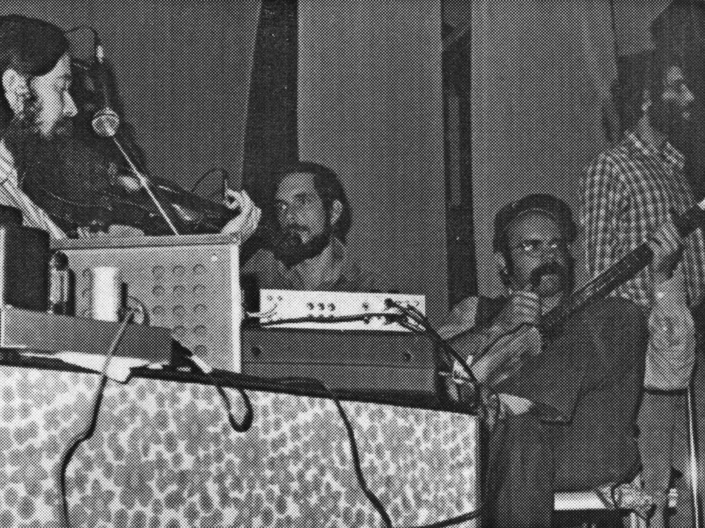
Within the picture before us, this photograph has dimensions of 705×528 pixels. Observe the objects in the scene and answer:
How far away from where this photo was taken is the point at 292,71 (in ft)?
9.14

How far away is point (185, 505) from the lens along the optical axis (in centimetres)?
111

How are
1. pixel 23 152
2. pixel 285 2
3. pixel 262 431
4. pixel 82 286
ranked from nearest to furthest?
1. pixel 262 431
2. pixel 82 286
3. pixel 23 152
4. pixel 285 2

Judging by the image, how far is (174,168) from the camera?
101 inches

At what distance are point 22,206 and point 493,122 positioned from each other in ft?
4.19

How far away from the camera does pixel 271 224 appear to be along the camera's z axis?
8.82ft

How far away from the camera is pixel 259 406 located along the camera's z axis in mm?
1176

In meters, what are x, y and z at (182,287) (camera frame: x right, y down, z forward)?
(-0.23, 0.03, 1.51)

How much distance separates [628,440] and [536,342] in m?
0.35

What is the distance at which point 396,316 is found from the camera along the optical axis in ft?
4.98

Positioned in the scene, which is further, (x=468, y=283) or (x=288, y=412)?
(x=468, y=283)

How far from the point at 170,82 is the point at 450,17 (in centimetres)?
82

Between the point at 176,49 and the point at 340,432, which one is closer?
the point at 340,432

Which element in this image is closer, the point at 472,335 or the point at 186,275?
the point at 186,275

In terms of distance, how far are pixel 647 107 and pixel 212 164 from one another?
129 cm

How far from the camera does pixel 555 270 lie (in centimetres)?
294

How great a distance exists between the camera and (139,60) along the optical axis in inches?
101

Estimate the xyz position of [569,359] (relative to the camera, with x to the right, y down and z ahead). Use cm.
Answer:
(56, 25, 285)

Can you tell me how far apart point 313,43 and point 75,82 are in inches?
25.1

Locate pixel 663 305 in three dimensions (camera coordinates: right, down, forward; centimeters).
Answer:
(84, 11, 297)

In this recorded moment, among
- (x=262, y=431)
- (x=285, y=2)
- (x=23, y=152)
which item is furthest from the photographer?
(x=285, y=2)

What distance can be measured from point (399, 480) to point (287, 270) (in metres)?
1.41

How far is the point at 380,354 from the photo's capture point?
1.70m
